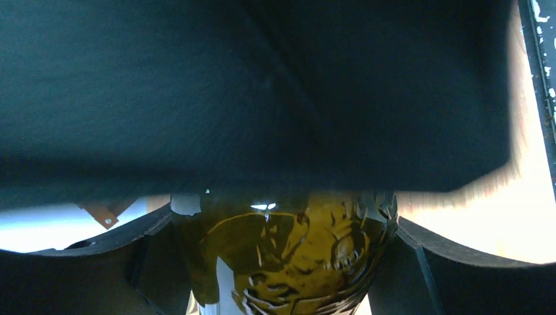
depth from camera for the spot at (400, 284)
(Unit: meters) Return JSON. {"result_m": 0.089}
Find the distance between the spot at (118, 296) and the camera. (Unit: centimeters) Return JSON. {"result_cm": 6.9}
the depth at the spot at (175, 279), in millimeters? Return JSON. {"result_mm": 102}
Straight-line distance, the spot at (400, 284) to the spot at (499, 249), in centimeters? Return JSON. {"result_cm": 24.1}
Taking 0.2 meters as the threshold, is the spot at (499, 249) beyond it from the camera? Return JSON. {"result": true}
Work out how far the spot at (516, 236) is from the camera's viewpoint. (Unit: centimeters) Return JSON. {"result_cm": 25.4}
